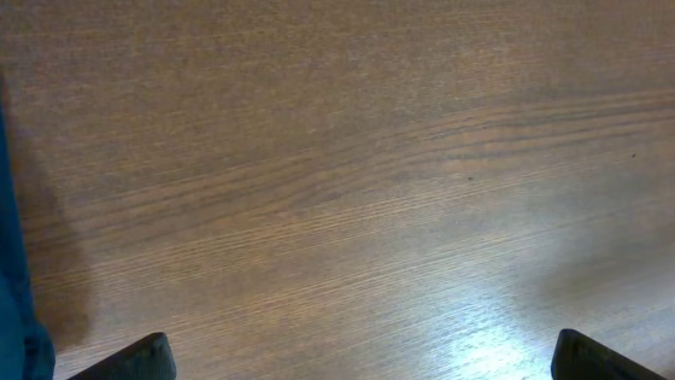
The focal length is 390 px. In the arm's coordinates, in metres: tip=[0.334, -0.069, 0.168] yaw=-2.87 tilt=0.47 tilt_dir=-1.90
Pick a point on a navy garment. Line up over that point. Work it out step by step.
Navy garment: pixel (16, 344)
Spot straight below the gripper: (292, 244)
Error right in the picture: about -0.143 m
Error up in the picture: about -0.042 m
Picture right, in the arm's axes = (cos(yaw), sin(yaw)) = (cos(-2.87), sin(-2.87)) = (-0.963, -0.268)
Picture up, in the arm's axes = (-sin(yaw), cos(yaw)) = (0.268, -0.963)
Move = error right * picture right + error up * picture up = -0.143 * (-0.963, -0.268) + (-0.042) * (0.268, -0.963) = (0.126, 0.079) m
Goal = tip + move = (0.334, -0.069) + (0.126, 0.079) = (0.460, 0.010) m
Length of the move = sqrt(0.126^2 + 0.079^2) = 0.149 m
Lined up already (within 0.02 m)? 0.149 >= 0.02, so no
